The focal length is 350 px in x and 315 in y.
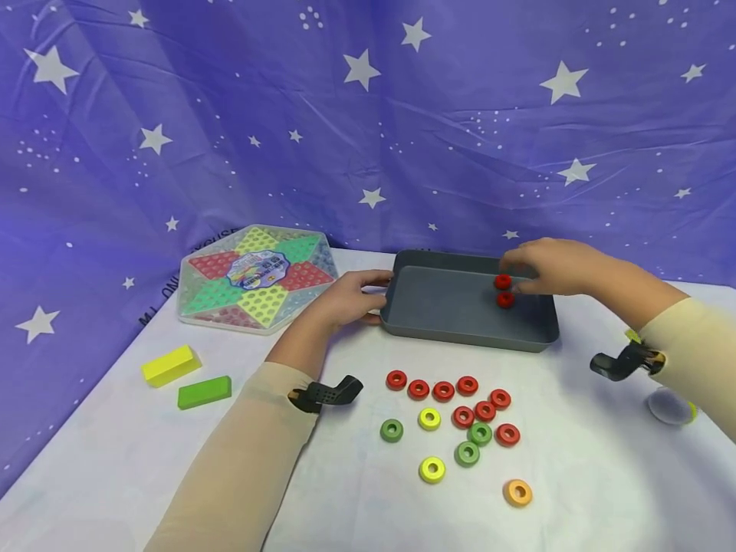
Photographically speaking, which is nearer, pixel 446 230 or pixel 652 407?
pixel 652 407

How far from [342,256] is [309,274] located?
0.318 feet

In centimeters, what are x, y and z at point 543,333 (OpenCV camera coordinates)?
(27.1, 10.0, 51.2)

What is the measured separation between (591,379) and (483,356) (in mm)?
155

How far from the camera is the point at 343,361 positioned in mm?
517

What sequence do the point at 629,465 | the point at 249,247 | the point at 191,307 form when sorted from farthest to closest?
the point at 249,247
the point at 191,307
the point at 629,465

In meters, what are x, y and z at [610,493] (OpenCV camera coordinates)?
(0.278, 0.279, 0.371)

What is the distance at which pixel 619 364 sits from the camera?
353mm

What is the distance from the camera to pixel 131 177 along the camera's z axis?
0.54 m

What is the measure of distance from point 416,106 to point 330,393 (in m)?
0.40

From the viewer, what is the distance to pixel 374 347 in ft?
1.73

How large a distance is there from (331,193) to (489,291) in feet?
1.07

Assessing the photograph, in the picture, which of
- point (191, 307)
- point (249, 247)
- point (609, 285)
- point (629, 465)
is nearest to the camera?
point (609, 285)

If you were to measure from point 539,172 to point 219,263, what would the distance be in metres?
0.56

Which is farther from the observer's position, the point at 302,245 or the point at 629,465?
the point at 302,245

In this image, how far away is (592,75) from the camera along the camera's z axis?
1.172ft

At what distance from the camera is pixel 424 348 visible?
0.52 meters

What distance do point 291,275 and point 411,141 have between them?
12.75 inches

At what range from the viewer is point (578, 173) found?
1.483 ft

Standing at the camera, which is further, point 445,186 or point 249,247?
point 249,247

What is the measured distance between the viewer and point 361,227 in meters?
0.65

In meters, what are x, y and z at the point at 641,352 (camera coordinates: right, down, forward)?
(0.280, 0.087, 0.327)

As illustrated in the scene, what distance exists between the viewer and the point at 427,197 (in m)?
0.55
